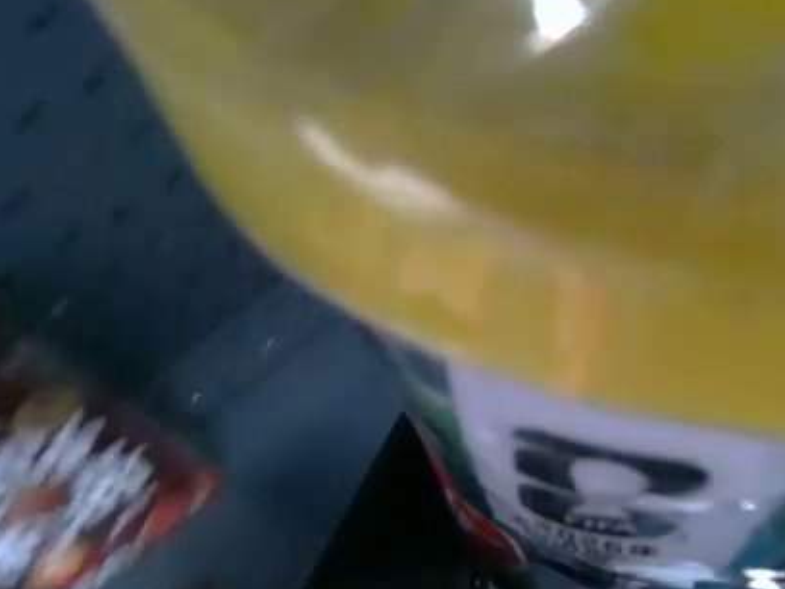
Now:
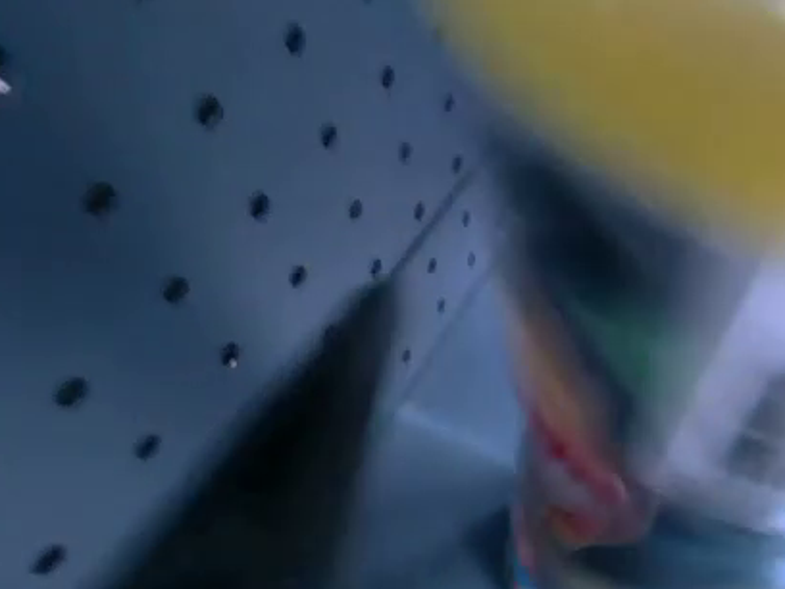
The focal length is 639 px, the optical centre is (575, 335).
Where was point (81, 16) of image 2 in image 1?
out of view
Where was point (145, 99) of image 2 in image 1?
out of view
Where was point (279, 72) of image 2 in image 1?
out of view
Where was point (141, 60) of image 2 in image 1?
out of view
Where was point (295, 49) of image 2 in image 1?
out of view
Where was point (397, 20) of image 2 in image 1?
out of view
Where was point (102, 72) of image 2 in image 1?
out of view
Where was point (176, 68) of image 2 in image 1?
out of view
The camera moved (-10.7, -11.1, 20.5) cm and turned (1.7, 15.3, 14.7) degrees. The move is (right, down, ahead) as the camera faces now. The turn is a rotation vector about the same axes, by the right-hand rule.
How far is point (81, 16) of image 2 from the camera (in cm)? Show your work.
In image 1: out of view, so can't triangulate
Depth ≈ 8.8 cm
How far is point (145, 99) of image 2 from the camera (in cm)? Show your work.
In image 1: out of view, so can't triangulate
Depth ≈ 10.1 cm
